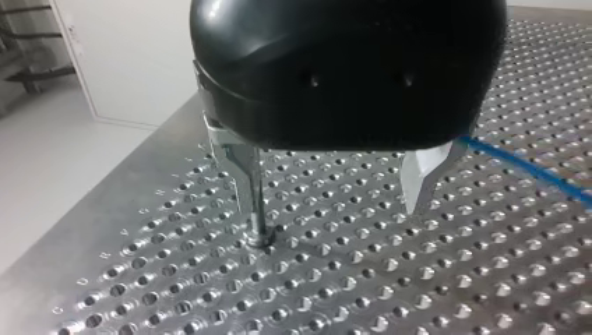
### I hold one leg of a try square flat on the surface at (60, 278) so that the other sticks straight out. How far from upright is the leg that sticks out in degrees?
0

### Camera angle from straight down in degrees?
52

